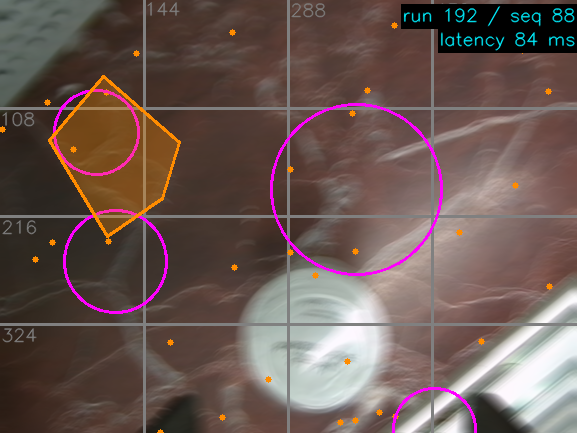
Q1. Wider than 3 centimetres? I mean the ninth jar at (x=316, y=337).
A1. Yes.

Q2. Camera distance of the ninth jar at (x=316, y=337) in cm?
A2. About 16.7 centimetres.

